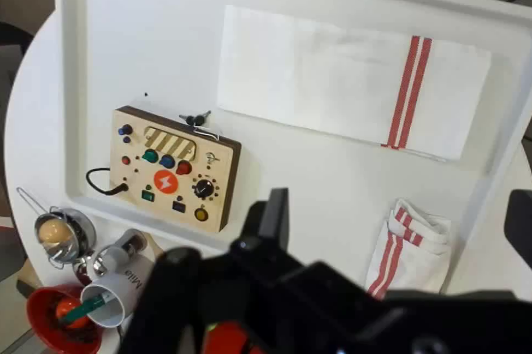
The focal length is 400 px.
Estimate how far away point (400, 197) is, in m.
0.56
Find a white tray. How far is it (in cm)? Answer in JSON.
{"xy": [297, 179], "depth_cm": 59.2}
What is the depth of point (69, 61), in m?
0.60
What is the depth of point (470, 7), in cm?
45.4
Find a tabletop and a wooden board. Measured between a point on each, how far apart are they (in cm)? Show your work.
Tabletop: pixel (35, 93), depth ≈ 65.1 cm
Wooden board: pixel (181, 185), depth ≈ 60.2 cm
Gap across the image ≈ 29.2 cm
Depth gap = 65.1 − 60.2 = 4.9 cm
Total distance = √(gap across the image² + depth gap²) = √(29.2² + 4.9²) = 29.6 cm
